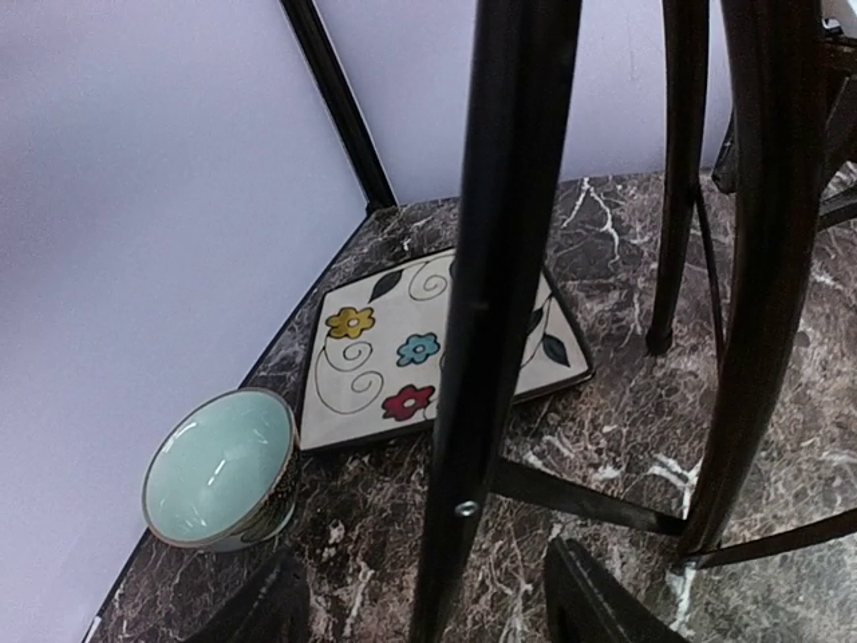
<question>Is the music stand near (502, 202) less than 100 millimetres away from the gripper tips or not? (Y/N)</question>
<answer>Y.</answer>
